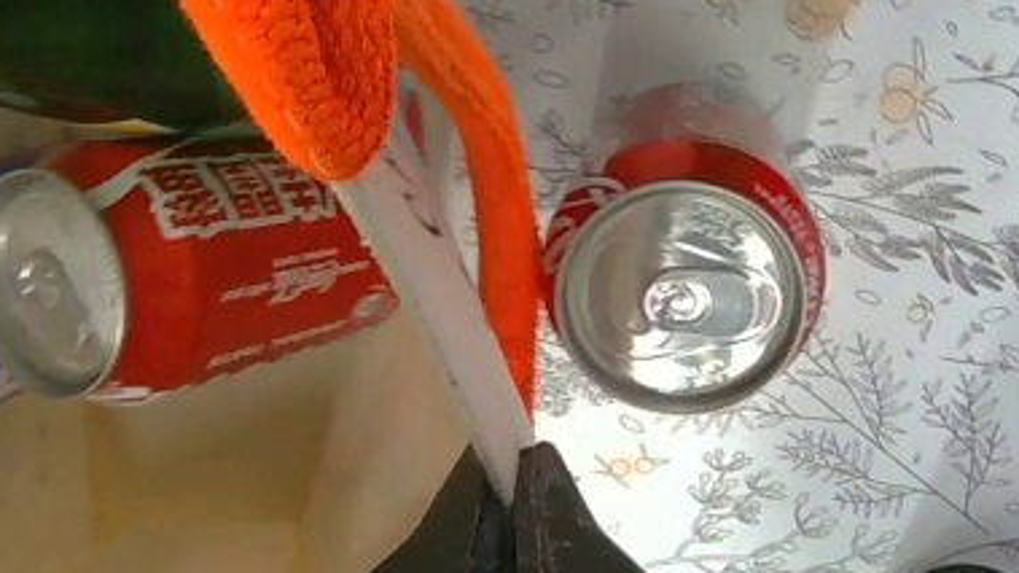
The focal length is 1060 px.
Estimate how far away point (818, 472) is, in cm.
36.4
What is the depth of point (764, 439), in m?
0.363
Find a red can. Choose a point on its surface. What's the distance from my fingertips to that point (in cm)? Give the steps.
Where the fingertips would meet: at (512, 442), depth ≈ 14.9 cm
Red can: at (135, 270), depth ≈ 23.0 cm
Ahead = object depth - fingertip depth = 23.0 - 14.9 = 8.1 cm
Right of the fingertips ≈ -8.3 cm
Down from the fingertips ≈ -2.7 cm
Distance = √(ahead² + right² + down²) = √(8.1² + (-8.3)² + (-2.7)²) = 11.9 cm
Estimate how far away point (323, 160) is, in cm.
9.2
